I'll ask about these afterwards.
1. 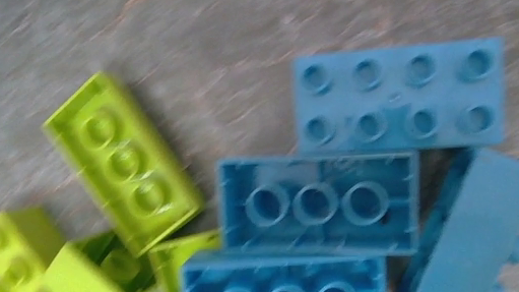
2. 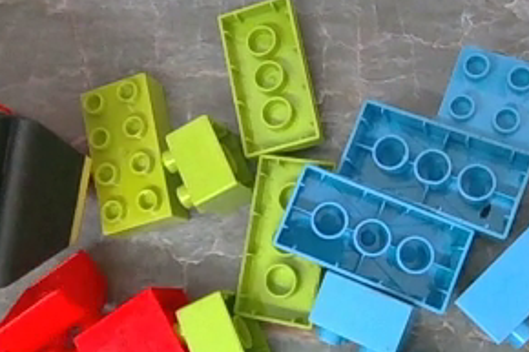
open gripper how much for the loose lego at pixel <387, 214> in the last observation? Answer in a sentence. To fit around the loose lego at pixel <387, 214> in the last observation, the fingers should spread 3cm.
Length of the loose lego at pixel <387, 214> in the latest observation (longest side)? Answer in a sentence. The true length of the loose lego at pixel <387, 214> in the latest observation, not its pixel size, is 6cm.
